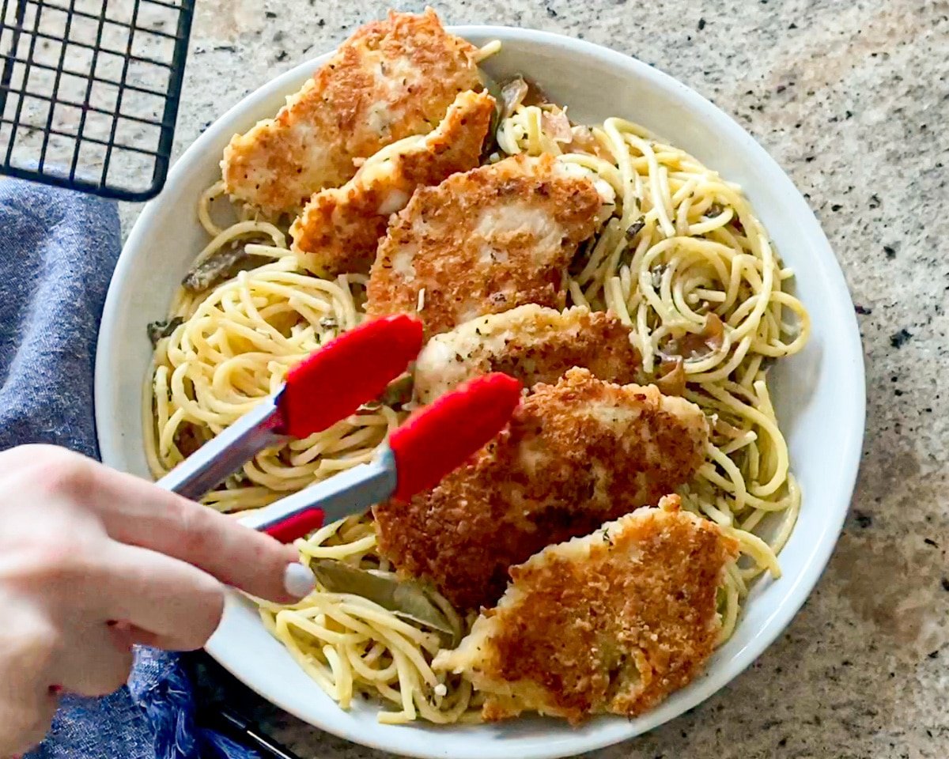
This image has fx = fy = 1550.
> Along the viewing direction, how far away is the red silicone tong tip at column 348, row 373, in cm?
The camera is 56.8 cm from the red silicone tong tip at column 348, row 373.
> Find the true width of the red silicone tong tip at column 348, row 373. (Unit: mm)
About 26 mm.
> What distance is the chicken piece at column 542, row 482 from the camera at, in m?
The depth is 0.613 m.
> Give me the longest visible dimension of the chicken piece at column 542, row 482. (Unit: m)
Roughly 0.134 m.
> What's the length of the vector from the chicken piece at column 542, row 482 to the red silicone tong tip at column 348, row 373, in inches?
Somewhere around 3.8 in.
